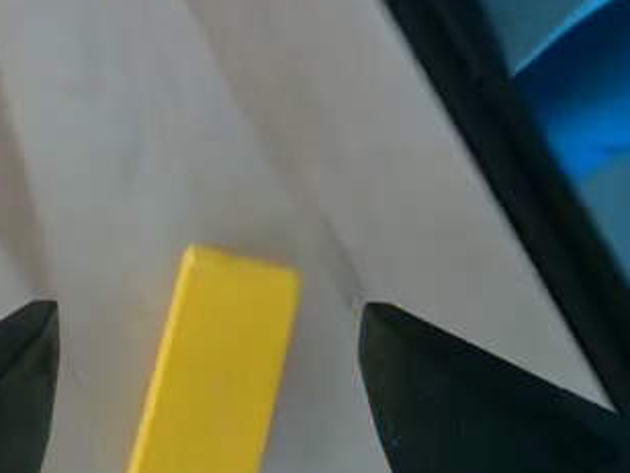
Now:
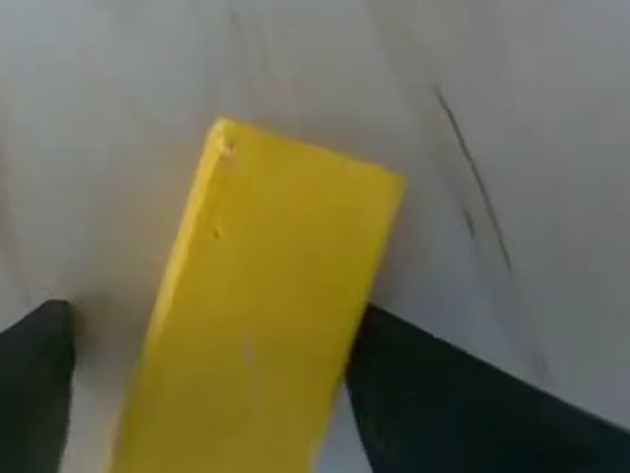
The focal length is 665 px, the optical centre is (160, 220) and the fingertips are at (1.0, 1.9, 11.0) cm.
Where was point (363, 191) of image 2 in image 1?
[279, 284]
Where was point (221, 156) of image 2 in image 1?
[192, 267]
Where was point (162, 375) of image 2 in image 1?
[164, 402]
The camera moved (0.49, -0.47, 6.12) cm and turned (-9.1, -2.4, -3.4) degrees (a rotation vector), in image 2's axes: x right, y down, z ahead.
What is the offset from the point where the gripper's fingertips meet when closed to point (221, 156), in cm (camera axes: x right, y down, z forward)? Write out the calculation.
Match in image 1: (192, 267)
Lens distortion: small
With the camera's turn undone = (192, 267) rotated by (9.1, 2.4, 3.4) degrees = (220, 164)
Shift in y = 164 − 156 = 8 px, too small to triangulate
Estimated depth ≈ 9.1 cm
Right of the camera = (x − centre x) × depth ÷ focal length = (221 − 160) × 9.1 ÷ 665 = 0.8 cm
Down from the camera = (y − centre y) × depth ÷ focal length = (156 − 220) × 9.1 ÷ 665 = -0.9 cm
From the fingertips = (right, down, depth) − fingertips = (0.8, -0.9, 9.1) − (1.0, 1.9, 11.0) = (-0.2, -2.8, -1.9) cm
Would closing now pinch that exact spot? no
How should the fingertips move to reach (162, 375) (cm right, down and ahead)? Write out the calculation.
Match in image 1: (164, 402)
Lens distortion: small
With the camera's turn undone = (164, 402) rotated by (9.1, 2.4, 3.4) degrees = (184, 293)
Shift in y = 293 − 375 = -82 px
Pixels from centre = 293 − 220 = 73 px
Depth = (focal length × move down − pixels from centre × move ahead) ÷ shift = (665 × (-0.47) − 73 × 6.12) ÷ (-82) = (-312.55 − 446.76) ÷ (-82) = -759.31 ÷ (-82) = 9.3 cm
Right of the camera = (x − centre x) × depth ÷ focal length = (162 − 160) × 9.3 ÷ 665 = 0.0 cm
Down from the camera = (y − centre y) × depth ÷ focal length = (375 − 220) × 9.3 ÷ 665 = 2.2 cm
From the fingertips = (right, down, depth) − fingertips = (0.0, 2.2, 9.3) − (1.0, 1.9, 11.0) = (-1.0, 0.3, -1.7) cm
Would closing now pinch that exact spot? yes
